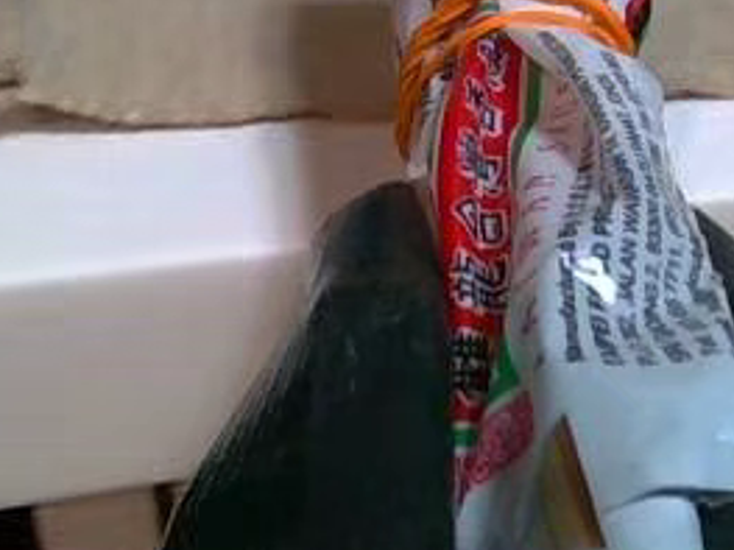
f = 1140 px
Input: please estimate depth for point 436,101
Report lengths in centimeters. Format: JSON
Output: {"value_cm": 9.6}
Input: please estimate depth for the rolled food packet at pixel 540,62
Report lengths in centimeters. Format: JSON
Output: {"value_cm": 8.8}
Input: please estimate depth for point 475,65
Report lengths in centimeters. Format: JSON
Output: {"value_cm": 9.2}
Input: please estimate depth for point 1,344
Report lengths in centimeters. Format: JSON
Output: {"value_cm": 14.9}
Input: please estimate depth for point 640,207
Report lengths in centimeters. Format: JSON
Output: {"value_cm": 7.2}
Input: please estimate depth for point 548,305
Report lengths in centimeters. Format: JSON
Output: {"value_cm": 6.7}
